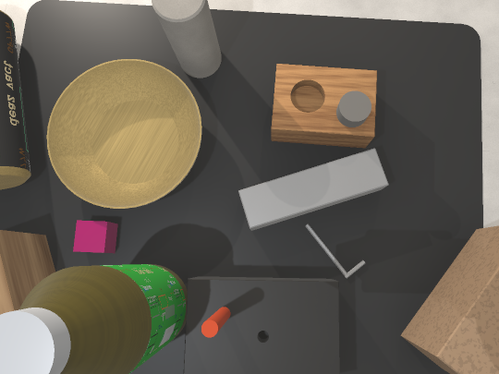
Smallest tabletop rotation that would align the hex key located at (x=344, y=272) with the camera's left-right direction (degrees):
53 degrees
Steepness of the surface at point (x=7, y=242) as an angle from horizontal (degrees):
90 degrees
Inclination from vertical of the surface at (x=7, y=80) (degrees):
19 degrees
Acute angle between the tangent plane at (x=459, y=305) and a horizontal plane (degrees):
90 degrees
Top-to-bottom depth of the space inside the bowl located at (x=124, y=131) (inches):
1 in
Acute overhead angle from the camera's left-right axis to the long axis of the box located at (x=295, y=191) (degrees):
17 degrees
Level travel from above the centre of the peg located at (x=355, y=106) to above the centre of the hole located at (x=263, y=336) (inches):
7 in
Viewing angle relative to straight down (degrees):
10 degrees
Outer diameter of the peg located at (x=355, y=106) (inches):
1 in
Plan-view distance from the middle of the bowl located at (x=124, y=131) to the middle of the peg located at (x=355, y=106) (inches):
7 in
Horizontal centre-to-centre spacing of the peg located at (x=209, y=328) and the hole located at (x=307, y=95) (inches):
6 in
